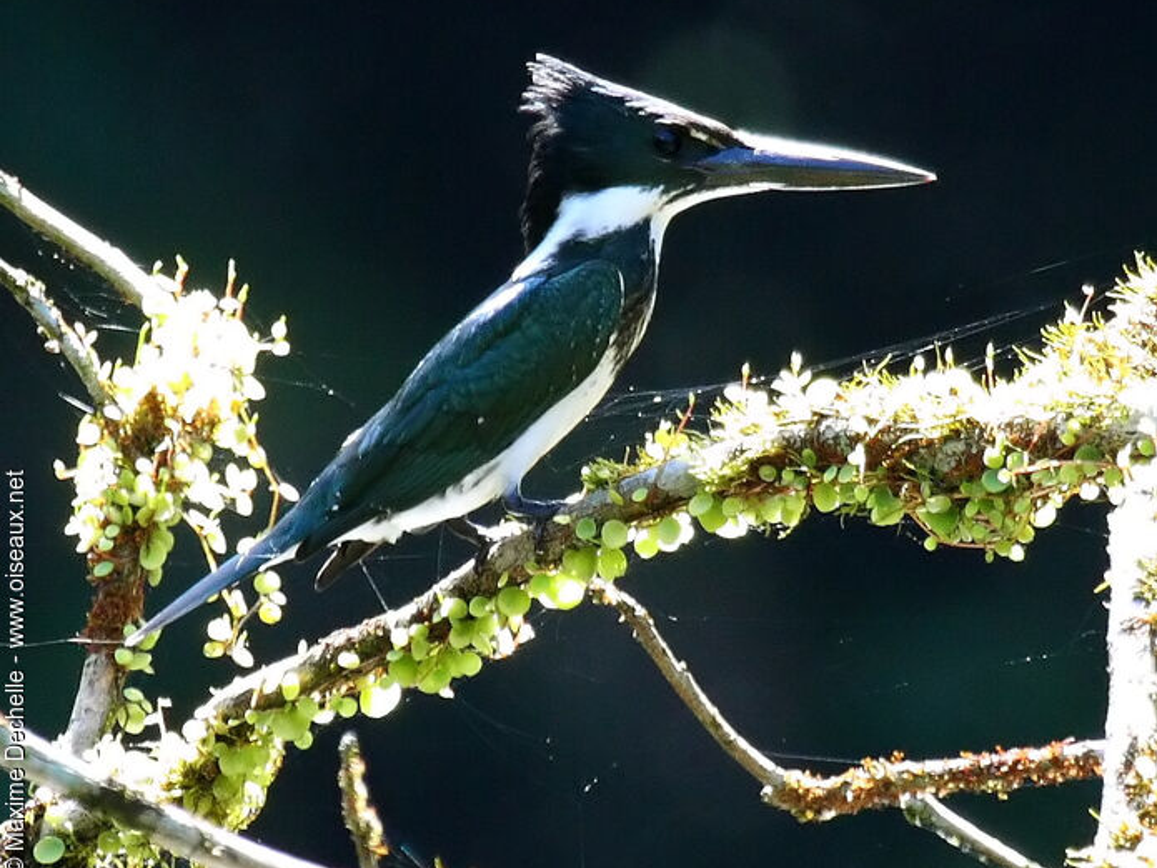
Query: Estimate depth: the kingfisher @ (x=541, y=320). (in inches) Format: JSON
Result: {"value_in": 29.1}
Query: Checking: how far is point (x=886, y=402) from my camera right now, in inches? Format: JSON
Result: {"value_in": 23.6}
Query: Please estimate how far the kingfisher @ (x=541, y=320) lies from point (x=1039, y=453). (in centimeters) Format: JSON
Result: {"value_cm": 19.8}
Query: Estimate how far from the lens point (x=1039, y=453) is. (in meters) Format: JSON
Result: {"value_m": 0.587}
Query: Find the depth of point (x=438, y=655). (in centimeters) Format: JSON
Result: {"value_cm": 63.7}
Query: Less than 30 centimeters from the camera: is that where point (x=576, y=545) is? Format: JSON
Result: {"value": false}
